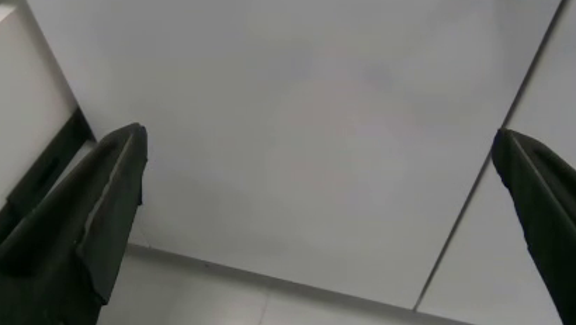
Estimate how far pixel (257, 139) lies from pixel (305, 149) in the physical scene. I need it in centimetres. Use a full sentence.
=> Measured point to point, pixel (305, 149) and pixel (257, 139) are 4.8 centimetres apart.
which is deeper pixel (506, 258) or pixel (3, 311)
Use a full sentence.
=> Depth comparison of pixel (506, 258) and pixel (3, 311): the farther is pixel (506, 258).
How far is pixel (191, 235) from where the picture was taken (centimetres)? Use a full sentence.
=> The distance from the camera to pixel (191, 235) is 67.2 centimetres.
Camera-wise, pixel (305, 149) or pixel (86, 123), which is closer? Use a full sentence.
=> Measured from the camera, the closer of pixel (305, 149) and pixel (86, 123) is pixel (305, 149).
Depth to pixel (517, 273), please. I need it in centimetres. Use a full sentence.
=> The distance from the camera to pixel (517, 273) is 50.1 centimetres.
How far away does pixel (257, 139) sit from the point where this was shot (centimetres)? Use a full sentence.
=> From the viewpoint of this photo, pixel (257, 139) is 45.1 centimetres away.
